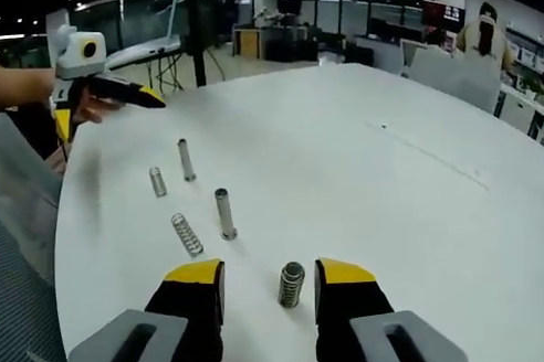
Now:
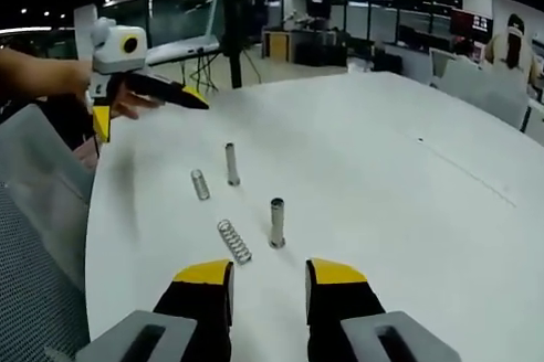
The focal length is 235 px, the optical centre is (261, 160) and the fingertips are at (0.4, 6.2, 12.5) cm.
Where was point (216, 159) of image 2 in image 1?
[174, 156]
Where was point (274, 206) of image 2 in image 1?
[218, 197]
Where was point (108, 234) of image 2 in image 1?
[76, 236]
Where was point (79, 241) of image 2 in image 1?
[50, 244]
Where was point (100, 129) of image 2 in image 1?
[61, 132]
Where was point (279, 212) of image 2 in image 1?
[224, 202]
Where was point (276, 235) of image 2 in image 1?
[227, 226]
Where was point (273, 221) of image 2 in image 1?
[220, 211]
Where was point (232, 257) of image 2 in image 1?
[186, 250]
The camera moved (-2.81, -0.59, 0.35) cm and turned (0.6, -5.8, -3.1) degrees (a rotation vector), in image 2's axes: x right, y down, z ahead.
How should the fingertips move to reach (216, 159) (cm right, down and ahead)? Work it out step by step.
In image 1: (174, 156)
Lens distortion: too large to triangulate
Depth ≈ 36.3 cm
Right of the camera ≈ -7.1 cm
Down from the camera ≈ -0.2 cm
Offset = (right, down, depth) − fingertips = (-7.1, -0.2, 36.3) − (0.4, 6.2, 12.5) = (-7.5, -6.4, 23.8) cm
Between the fingers? no
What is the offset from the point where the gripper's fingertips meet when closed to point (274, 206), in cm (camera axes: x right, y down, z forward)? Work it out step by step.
In image 1: (218, 197)
Lens distortion: small
Without the rotation = (218, 197) rotated by (-0.6, 5.8, 3.1) degrees = (240, 197)
Disparity in x = 240 − 274 = -34 px
Pixels from centre = 240 − 261 = -21 px
Depth = (focal length × move right − pixels from centre × move ahead) ÷ disparity = (235 × (-2.81) − (-21) × 0.35) ÷ (-34) = (-660.35 − (-7.35)) ÷ (-34) = -653 ÷ (-34) = 19.2 cm
Right of the camera = (x − centre x) × depth ÷ focal length = (274 − 261) × 19.2 ÷ 235 = 1.1 cm
Down from the camera = (y − centre y) × depth ÷ focal length = (206 − 160) × 19.2 ÷ 235 = 3.8 cm
Offset = (right, down, depth) − fingertips = (1.1, 3.8, 19.2) − (0.4, 6.2, 12.5) = (0.7, -2.4, 6.7) cm
Between the fingers? no
